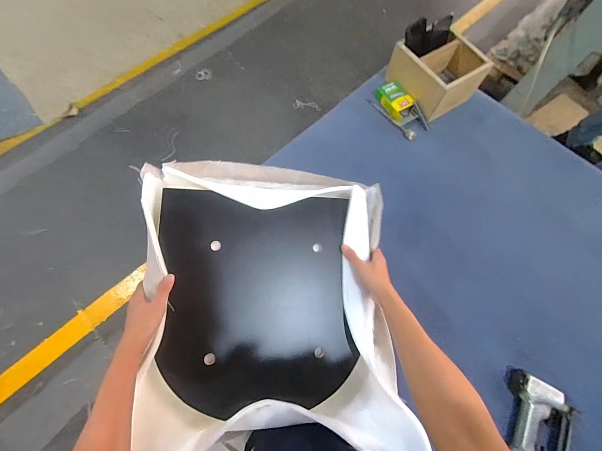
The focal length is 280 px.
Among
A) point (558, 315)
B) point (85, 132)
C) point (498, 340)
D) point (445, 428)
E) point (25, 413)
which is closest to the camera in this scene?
point (445, 428)

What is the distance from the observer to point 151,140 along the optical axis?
5.704 ft

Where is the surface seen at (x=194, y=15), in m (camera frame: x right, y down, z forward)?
(-0.808, -1.597, 2.100)

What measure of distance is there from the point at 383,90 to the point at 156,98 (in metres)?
1.561

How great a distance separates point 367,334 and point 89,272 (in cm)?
149.8

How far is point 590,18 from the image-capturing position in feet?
3.353

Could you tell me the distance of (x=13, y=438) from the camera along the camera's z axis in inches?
49.10

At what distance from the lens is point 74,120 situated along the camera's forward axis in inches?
67.49

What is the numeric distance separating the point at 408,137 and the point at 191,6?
2206 millimetres

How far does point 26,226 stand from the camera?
147.4 cm

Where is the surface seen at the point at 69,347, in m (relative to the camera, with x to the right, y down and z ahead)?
(-1.144, 0.602, 1.368)

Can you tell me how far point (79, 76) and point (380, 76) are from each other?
2141 mm

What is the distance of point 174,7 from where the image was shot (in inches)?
81.84

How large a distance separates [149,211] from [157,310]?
193 millimetres

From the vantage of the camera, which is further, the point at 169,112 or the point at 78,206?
the point at 169,112

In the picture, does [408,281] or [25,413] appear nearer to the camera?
[408,281]

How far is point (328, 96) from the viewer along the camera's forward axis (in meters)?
1.843

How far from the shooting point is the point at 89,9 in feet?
6.455

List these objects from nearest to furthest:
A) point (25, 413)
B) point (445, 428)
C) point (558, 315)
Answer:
1. point (445, 428)
2. point (558, 315)
3. point (25, 413)

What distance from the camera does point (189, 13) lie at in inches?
82.30

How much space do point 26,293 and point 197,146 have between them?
1.184 meters

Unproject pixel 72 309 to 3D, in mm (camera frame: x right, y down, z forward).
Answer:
(-1154, 425, 1394)

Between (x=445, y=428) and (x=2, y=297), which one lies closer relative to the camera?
(x=445, y=428)
